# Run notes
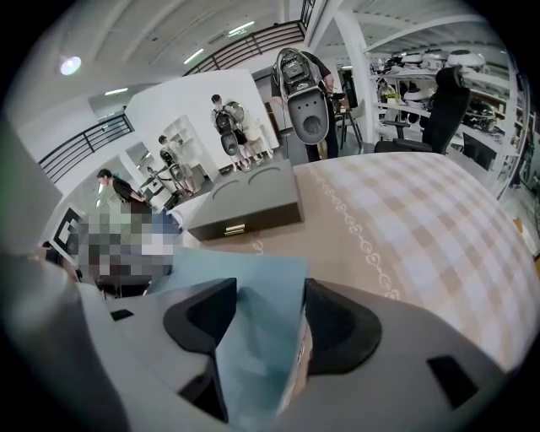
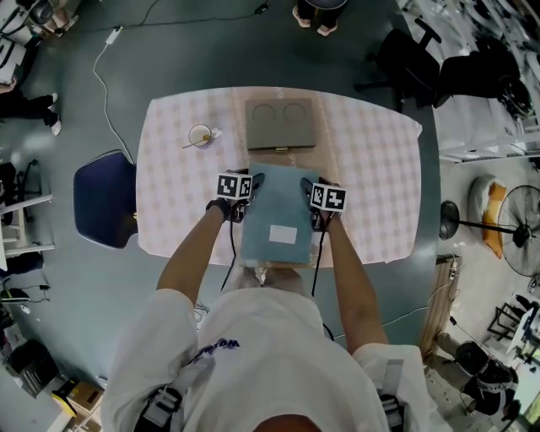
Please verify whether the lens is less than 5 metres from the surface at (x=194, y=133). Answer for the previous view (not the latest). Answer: yep
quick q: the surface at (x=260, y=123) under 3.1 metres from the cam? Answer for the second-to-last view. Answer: yep
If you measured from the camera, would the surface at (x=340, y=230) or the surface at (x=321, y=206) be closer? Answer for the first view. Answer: The surface at (x=340, y=230) is closer.
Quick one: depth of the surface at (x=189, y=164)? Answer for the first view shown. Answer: Looks like 2.63 metres.
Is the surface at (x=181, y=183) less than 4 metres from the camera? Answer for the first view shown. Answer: yep
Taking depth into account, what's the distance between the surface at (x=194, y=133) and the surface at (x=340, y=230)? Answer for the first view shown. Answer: Approximately 3.32 metres.
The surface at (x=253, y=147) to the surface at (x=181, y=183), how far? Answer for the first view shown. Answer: Around 1.81 metres, point to point.
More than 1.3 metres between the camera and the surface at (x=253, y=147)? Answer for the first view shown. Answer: yep
